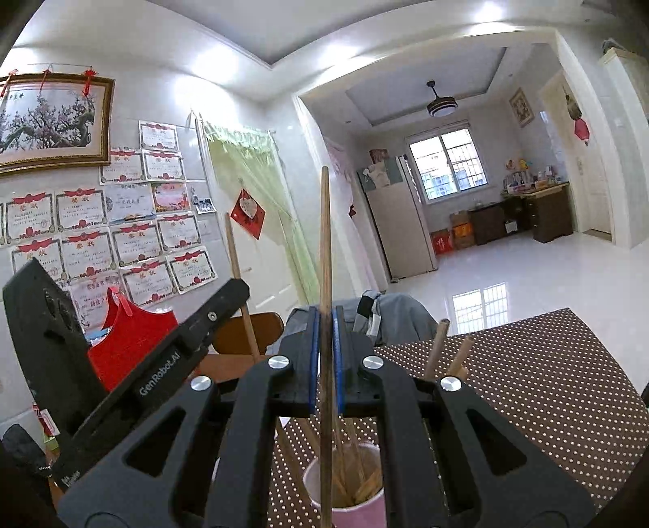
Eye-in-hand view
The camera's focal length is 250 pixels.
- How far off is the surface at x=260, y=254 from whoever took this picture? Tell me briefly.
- About 186 cm.
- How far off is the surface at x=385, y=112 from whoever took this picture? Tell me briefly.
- About 350 cm.
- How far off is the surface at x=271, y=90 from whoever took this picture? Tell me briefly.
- About 203 cm.
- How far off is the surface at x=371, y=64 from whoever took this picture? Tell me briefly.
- About 180 cm.
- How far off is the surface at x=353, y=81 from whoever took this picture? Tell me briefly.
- About 203 cm.
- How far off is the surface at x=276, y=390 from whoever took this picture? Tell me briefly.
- About 7 cm.
